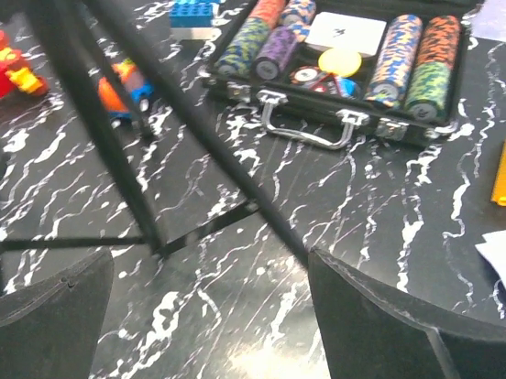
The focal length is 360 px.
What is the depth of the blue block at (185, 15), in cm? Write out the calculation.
Physical span ≈ 6.4 cm
Edge pixels: (170, 15), (213, 15)
Apparent span = 213 − 170 = 43 px
Depth = focal length × physical span / apparent span = 360 × 6.4 / 43 = 53.6 cm
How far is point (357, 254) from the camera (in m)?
0.346
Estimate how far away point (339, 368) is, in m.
0.114
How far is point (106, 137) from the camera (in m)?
0.195
